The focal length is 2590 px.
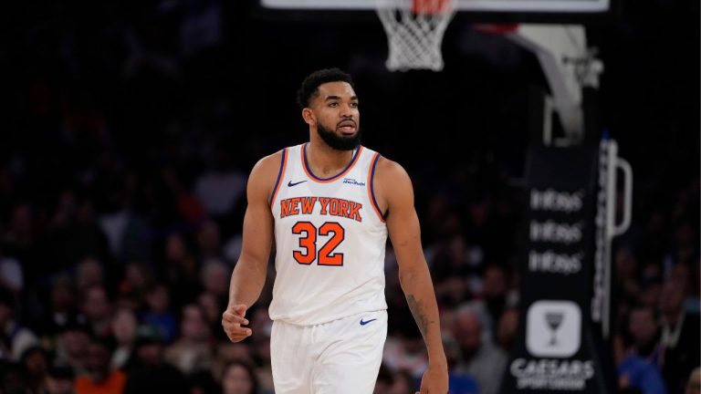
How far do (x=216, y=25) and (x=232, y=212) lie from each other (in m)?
4.68

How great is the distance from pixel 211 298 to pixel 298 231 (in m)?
10.4

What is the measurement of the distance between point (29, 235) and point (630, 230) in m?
5.92

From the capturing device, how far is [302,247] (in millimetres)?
11977

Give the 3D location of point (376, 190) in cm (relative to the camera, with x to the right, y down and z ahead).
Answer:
(12, -3, 1197)

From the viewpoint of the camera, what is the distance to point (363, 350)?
11.8 m

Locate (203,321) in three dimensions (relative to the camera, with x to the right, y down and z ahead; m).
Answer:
(-1.22, 1.03, 21.42)

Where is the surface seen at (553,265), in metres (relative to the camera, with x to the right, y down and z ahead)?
(1.48, 0.50, 18.87)

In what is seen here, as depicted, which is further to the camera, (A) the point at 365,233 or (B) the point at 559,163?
(B) the point at 559,163

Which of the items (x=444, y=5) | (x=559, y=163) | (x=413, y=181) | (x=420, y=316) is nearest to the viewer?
(x=420, y=316)

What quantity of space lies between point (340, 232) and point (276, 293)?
51 centimetres

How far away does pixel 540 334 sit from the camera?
1884 centimetres

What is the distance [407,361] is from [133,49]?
35.2 ft

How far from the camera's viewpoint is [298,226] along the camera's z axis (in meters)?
12.0

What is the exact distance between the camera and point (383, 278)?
1227cm

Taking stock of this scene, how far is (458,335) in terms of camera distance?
20719 mm

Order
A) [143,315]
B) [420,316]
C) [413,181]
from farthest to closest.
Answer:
[413,181]
[143,315]
[420,316]

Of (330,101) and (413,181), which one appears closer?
(330,101)

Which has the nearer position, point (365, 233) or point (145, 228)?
point (365, 233)

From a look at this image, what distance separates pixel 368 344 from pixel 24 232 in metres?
14.1

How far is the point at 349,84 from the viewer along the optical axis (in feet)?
39.7

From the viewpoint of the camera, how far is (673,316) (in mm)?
20203

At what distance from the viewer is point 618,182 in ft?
89.3
